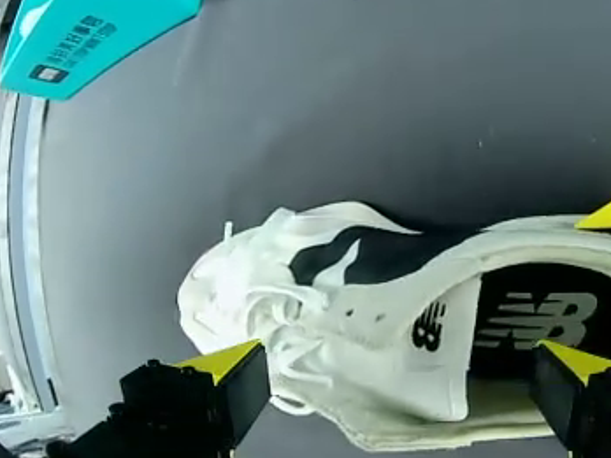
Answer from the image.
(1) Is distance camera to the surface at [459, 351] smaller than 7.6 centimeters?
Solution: Nope
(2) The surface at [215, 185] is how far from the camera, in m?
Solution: Around 0.290 meters
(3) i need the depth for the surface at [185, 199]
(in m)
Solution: Around 0.311 meters
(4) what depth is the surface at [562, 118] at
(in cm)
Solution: Around 15.8 centimeters
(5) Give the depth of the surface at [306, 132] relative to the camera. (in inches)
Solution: Around 9.6 inches
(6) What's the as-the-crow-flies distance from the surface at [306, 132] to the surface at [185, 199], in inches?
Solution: Around 5.2 inches
